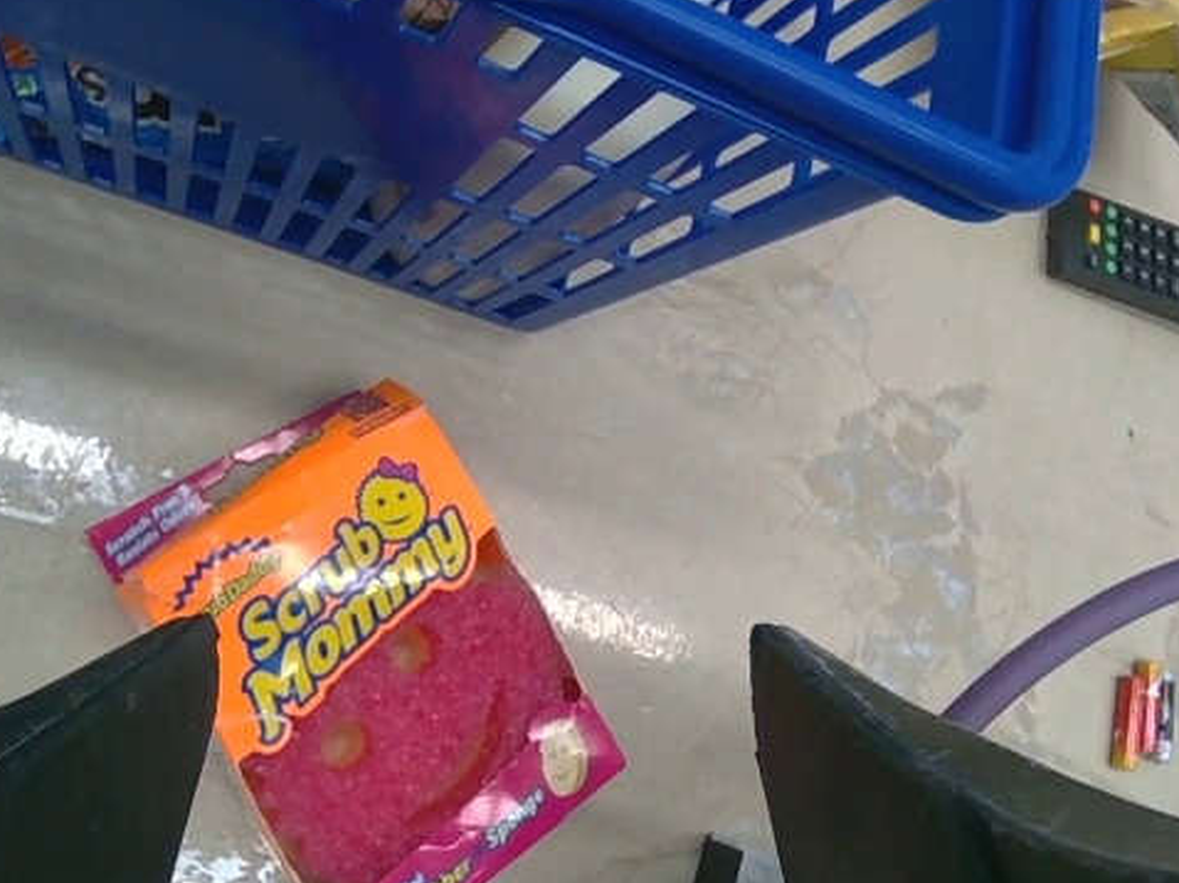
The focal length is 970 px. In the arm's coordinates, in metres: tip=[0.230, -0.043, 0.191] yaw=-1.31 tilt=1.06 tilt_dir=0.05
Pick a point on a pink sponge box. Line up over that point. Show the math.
Pink sponge box: pixel (410, 728)
Where the gripper would land: (328, 650)
Offset right in the picture ~ 0.026 m
Offset up in the picture ~ -0.022 m
Picture right, in the arm's axes = (cos(yaw), sin(yaw)) = (cos(-1.31), sin(-1.31)) = (0.258, -0.966)
Picture up, in the arm's axes = (-sin(yaw), cos(yaw)) = (0.966, 0.258)
Move = offset right * picture right + offset up * picture up = 0.026 * (0.258, -0.966) + (-0.022) * (0.966, 0.258) = (-0.015, -0.031) m
Target = tip + move = (0.230, -0.043) + (-0.015, -0.031) = (0.215, -0.074) m
Length of the move = sqrt((-0.015)**2 + (-0.031)**2) = 0.034 m
Lined up before the move (within 0.02 m)? 0.034 >= 0.02, so no
